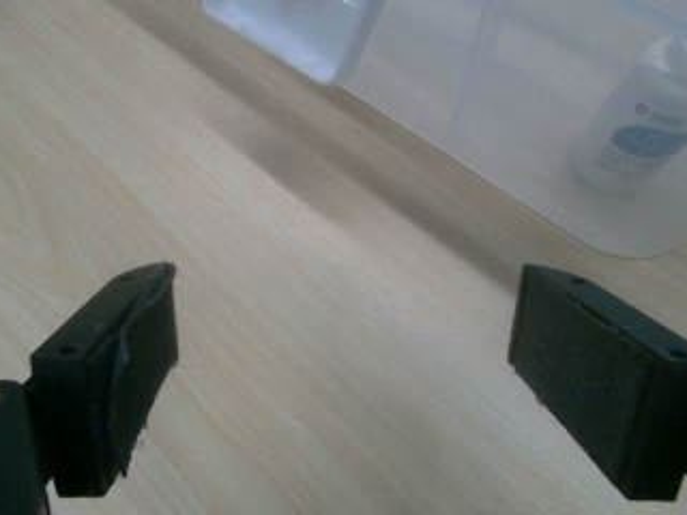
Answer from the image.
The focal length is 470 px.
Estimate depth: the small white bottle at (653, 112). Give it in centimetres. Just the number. 15.7
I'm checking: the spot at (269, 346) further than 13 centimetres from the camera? Yes
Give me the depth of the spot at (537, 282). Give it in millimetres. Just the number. 94
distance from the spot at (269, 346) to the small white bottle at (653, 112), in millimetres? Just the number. 149
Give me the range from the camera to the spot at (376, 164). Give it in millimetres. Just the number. 203
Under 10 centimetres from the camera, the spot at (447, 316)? No
